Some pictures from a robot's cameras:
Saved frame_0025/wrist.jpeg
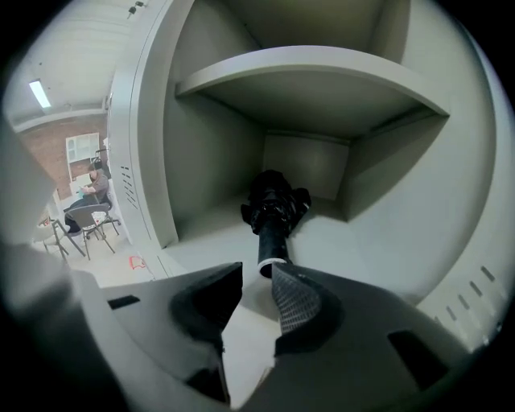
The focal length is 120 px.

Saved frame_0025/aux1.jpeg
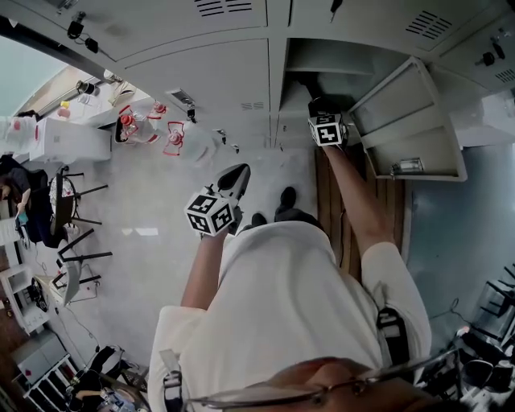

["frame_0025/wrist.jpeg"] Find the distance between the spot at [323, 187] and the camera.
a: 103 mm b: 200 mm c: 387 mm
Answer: c
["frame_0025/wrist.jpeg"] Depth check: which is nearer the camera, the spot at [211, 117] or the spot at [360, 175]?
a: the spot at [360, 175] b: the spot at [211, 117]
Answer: b
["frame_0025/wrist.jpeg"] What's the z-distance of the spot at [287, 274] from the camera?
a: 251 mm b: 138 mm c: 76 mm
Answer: c
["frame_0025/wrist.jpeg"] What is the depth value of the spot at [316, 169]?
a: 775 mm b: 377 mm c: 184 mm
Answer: b
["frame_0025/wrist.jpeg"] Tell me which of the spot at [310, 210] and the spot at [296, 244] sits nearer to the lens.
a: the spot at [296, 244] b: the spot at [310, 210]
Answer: a
